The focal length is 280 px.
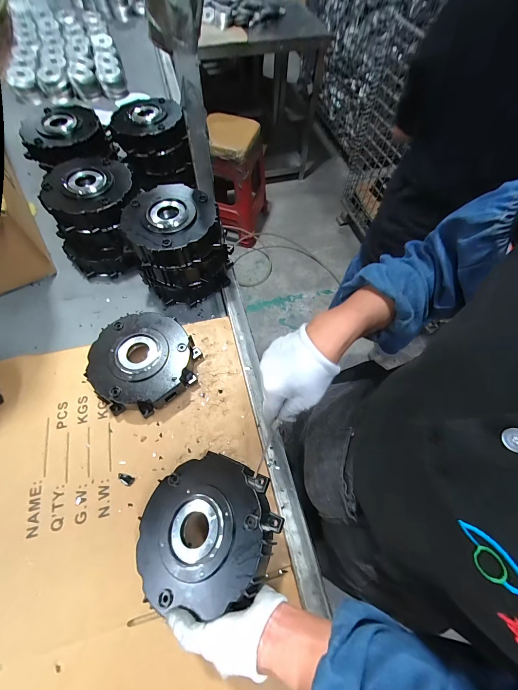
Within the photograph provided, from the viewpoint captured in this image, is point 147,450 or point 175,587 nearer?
point 175,587

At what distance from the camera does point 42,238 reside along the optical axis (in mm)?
664

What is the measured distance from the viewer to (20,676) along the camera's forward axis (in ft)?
1.125

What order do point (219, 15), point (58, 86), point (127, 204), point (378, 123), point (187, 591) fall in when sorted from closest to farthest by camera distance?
1. point (187, 591)
2. point (127, 204)
3. point (58, 86)
4. point (219, 15)
5. point (378, 123)

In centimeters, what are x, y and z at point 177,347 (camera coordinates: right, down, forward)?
(-14.2, 0.4, 49.2)

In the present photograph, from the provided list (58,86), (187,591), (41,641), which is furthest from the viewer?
(58,86)

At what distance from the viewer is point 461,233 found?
26.9 centimetres

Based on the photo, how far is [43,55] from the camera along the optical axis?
0.947 metres

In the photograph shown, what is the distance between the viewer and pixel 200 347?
545 mm

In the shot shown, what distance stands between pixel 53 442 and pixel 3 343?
23.8cm

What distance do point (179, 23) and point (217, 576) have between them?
0.781 metres

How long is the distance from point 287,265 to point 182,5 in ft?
4.370

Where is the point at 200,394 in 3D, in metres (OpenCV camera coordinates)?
(-0.105, 0.089, 0.509)

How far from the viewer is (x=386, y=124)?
153.6 cm

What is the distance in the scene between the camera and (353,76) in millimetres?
2084

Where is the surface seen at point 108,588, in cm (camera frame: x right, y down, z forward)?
(-20.4, 32.9, 38.2)

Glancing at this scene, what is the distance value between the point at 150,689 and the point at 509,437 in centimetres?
49.1

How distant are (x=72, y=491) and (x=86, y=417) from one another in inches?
4.41

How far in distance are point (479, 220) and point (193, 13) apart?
541mm

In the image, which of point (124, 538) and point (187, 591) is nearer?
point (187, 591)

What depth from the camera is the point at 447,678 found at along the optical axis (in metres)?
0.228

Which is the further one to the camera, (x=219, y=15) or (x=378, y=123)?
(x=378, y=123)

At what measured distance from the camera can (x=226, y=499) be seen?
35.7 cm
